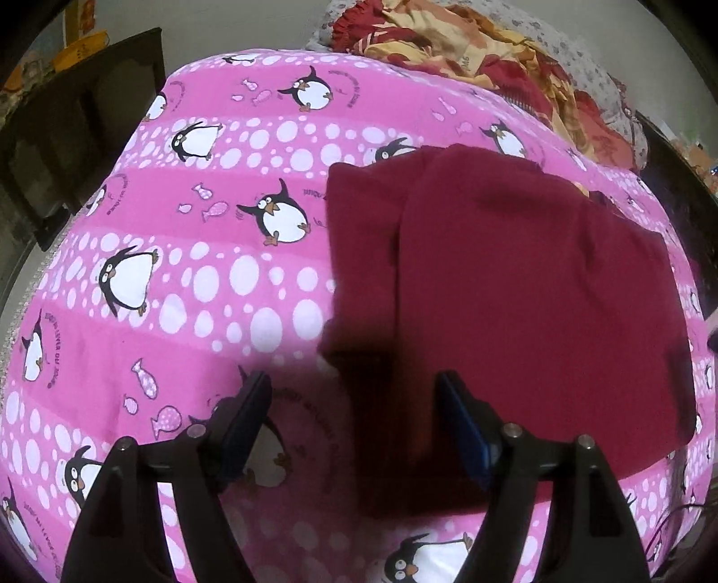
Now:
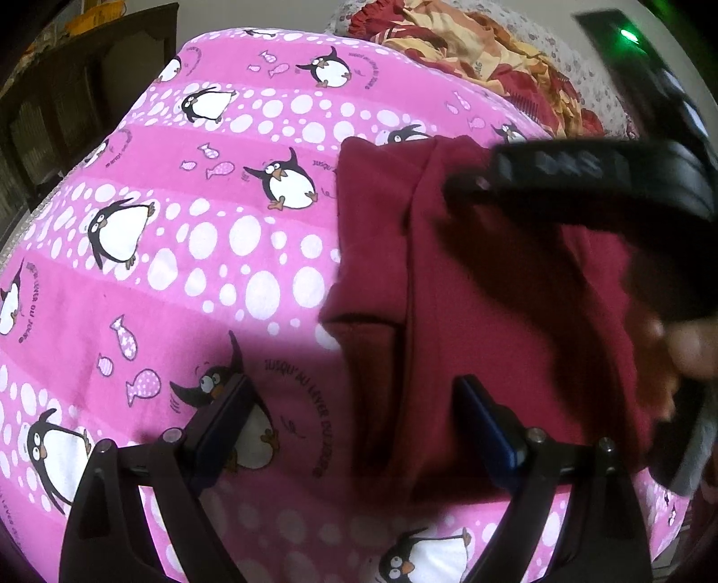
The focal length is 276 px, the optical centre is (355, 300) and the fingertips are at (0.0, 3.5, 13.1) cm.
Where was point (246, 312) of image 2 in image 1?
[252, 348]
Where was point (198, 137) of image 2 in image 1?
[191, 177]
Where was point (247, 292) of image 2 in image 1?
[252, 329]
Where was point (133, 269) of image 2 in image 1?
[145, 316]
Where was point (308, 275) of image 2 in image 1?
[307, 308]
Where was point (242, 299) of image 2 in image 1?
[247, 336]
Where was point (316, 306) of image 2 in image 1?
[315, 337]
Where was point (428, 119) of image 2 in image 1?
[414, 131]
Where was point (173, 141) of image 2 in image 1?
[168, 183]
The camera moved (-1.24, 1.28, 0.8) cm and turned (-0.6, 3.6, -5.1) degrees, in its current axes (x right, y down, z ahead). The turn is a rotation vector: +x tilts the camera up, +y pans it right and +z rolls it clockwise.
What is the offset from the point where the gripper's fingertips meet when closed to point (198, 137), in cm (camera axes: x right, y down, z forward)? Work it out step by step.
Same point in image 1: (191, 177)
Lens distortion: too large to triangulate
Depth by eye: about 16.1 cm
Right of the camera: about -12.2 cm
Down from the camera: about -12.7 cm
Offset = (right, down, depth) - fingertips = (-12.2, -12.7, 16.1) - (0.0, 3.5, 13.1) = (-12.2, -16.2, 3.0) cm
Would the fingertips close on that exact spot? no
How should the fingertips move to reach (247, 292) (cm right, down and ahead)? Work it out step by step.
Same point in image 1: (252, 329)
Lens distortion: small
With the camera's turn undone = (252, 329) rotated by (0.6, -3.6, 5.1) degrees = (230, 317)
Shift in y = 317 - 292 = 25 px
Pixels from centre = 317 - 300 = 17 px
Depth = (focal length * move down - pixels from centre * move ahead) / shift = (276 * 1.28 - 17 * 0.8) / 25 = (353.28 - 13.6) / 25 = 339.68 / 25 = 13.6 cm
Right of the camera: about -5.6 cm
Down from the camera: about -0.4 cm
Offset = (right, down, depth) - fingertips = (-5.6, -0.4, 13.6) - (0.0, 3.5, 13.1) = (-5.6, -3.9, 0.5) cm
Would the fingertips close on that exact spot? no
